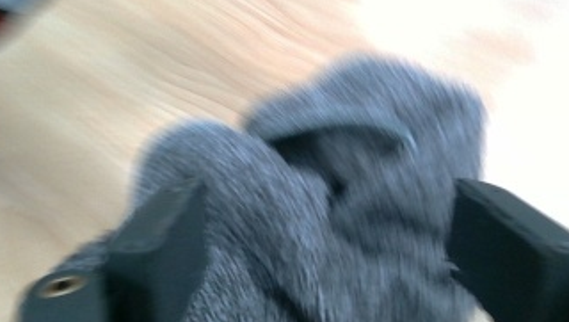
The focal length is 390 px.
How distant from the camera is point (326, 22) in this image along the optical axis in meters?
0.282

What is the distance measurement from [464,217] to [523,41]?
0.242 meters

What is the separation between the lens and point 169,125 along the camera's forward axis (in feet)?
0.709

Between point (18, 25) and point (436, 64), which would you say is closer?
point (436, 64)

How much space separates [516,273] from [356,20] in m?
0.247

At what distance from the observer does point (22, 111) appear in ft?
0.734

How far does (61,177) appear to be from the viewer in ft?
0.635

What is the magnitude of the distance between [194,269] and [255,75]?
0.178m

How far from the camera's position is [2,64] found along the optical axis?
0.251 m

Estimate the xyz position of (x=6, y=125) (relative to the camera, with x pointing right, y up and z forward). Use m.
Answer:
(-0.153, 0.019, 0.217)

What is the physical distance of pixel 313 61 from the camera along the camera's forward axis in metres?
0.253

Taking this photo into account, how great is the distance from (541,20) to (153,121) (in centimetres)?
28.6

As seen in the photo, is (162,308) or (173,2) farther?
(173,2)

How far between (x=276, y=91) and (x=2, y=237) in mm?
155

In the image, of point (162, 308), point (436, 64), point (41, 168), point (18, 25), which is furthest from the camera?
point (18, 25)

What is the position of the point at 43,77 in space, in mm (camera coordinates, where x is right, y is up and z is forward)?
(-148, 51, 243)

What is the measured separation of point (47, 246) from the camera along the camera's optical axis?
0.557 ft

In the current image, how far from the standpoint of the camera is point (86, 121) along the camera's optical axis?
0.716 ft

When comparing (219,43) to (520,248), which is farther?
(219,43)

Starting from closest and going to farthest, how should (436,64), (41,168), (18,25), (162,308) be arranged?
1. (162,308)
2. (41,168)
3. (436,64)
4. (18,25)

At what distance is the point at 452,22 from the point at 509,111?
0.094m

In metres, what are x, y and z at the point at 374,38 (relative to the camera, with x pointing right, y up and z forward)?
(0.062, 0.085, 0.270)

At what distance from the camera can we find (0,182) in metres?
0.192
